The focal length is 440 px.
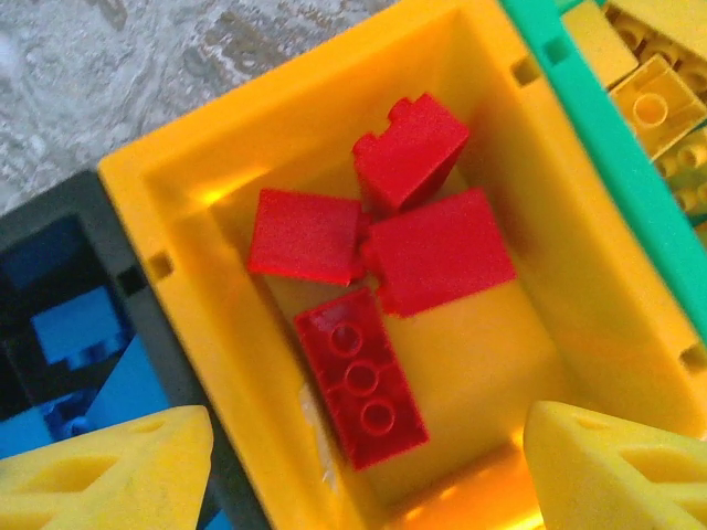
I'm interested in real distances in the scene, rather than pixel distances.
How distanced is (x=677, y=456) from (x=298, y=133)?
12.4 centimetres

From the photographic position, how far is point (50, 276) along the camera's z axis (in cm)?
15.2

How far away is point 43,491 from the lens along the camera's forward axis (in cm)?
6.3

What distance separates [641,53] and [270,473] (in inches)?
8.00

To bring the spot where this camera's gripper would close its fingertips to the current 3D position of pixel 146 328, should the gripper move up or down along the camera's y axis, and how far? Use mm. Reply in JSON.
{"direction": "up", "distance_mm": 18}

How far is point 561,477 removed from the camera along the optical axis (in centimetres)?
7.7

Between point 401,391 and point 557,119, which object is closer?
point 557,119

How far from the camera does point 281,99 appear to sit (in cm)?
12.0

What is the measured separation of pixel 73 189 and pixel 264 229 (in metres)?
0.062

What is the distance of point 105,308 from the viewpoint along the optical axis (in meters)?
0.164

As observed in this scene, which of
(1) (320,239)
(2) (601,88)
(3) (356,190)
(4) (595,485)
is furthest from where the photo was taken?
(3) (356,190)

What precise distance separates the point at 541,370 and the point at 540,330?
1.7cm

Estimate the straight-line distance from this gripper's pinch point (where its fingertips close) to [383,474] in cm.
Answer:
10.9

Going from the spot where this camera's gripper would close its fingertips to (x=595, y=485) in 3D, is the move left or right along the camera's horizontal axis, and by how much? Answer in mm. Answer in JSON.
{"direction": "right", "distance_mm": 35}

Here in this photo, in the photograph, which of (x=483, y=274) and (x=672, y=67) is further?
(x=672, y=67)

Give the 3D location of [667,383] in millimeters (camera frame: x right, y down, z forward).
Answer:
(85, 32, 118)

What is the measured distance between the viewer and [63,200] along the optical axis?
120 mm

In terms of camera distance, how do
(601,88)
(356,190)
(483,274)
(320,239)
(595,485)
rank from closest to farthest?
1. (595,485)
2. (601,88)
3. (483,274)
4. (320,239)
5. (356,190)

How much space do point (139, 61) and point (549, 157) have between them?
7.43 inches

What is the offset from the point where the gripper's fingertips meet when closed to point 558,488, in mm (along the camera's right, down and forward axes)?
(35, 6, -15)

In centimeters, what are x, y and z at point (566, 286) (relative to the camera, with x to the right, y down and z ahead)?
(7.0, 0.7, 14.6)

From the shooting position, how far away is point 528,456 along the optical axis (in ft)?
0.299

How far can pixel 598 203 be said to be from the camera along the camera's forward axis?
114mm

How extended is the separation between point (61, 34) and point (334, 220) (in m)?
0.167

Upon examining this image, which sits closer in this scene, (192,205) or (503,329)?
(192,205)

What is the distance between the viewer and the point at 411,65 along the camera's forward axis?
0.429 ft

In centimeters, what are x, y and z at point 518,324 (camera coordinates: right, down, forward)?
(6.9, 2.5, 18.7)
